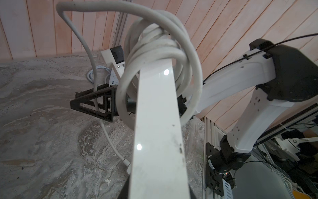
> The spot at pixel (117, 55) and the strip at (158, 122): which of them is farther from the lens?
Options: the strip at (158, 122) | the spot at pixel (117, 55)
the spot at pixel (117, 55)
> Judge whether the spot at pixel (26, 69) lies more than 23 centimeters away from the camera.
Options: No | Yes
Yes
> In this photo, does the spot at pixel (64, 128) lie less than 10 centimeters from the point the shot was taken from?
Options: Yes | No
No
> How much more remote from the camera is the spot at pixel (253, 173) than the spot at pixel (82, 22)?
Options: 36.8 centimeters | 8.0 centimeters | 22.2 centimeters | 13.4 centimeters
8.0 centimeters
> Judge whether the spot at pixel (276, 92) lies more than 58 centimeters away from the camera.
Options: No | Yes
No
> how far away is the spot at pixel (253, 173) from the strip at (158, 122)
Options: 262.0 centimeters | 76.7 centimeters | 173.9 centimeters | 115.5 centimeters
76.7 centimeters
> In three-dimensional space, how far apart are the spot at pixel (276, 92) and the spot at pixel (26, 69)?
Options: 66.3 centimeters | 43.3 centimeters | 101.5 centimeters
66.3 centimeters
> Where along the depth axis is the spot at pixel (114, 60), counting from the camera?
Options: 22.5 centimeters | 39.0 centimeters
22.5 centimeters
